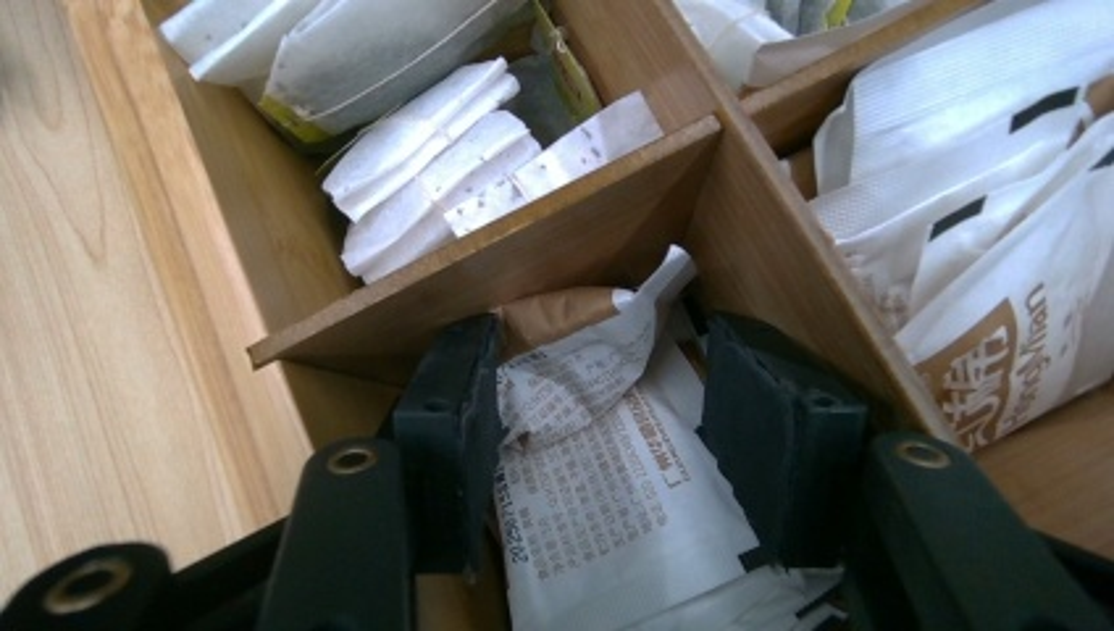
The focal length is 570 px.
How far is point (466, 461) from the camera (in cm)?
6.7
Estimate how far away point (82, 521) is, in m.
0.152
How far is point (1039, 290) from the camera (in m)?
0.086
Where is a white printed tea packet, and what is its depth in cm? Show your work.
Pixel: (621, 130)
Endpoints: (444, 215), (649, 113)
Size in the image = sqrt((649 - 444)^2 + (215 - 113)^2) = 229 px
Real size ≈ 3.9 cm
Distance from the camera = focal length * real size / size in the image = 570 * 3.9 / 229 = 9.7 cm
